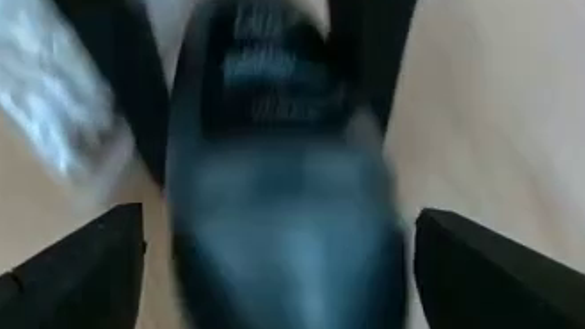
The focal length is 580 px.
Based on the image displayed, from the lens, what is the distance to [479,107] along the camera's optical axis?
0.187 meters

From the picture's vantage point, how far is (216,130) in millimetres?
110

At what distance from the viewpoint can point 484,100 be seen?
0.618 ft

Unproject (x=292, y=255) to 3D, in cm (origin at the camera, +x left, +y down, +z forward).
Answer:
(0.0, 1.5, 9.8)

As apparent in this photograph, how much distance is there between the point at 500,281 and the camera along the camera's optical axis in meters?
0.082

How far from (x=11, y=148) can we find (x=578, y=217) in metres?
0.167

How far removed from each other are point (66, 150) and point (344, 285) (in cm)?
10.6

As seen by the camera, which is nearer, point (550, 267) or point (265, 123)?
point (550, 267)

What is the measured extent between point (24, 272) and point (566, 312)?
6.6 cm

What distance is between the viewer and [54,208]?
0.163 m

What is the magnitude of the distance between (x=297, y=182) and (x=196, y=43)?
4.7 cm

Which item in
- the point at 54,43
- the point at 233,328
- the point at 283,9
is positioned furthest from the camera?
the point at 54,43

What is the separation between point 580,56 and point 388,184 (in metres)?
0.119

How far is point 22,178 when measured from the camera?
166 millimetres

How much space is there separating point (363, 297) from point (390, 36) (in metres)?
0.059

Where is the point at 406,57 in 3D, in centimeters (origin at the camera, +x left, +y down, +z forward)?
(-3.6, -3.5, 19.3)

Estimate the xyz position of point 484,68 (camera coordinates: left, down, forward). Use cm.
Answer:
(-6.1, -3.1, 19.4)

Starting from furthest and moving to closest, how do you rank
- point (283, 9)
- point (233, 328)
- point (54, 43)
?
point (54, 43)
point (283, 9)
point (233, 328)

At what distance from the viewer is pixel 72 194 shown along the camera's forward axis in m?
0.165

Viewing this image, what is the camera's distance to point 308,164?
0.106 meters

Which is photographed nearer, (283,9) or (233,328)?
(233,328)

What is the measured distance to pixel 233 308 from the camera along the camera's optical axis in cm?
9.7

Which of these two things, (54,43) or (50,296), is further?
(54,43)
